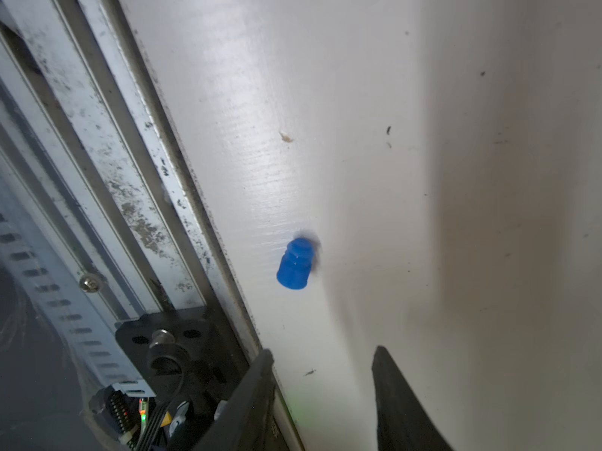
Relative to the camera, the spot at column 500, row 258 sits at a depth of 12 centimetres.
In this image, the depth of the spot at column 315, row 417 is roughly 20 centimetres.
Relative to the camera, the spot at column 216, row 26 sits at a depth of 10 centimetres.
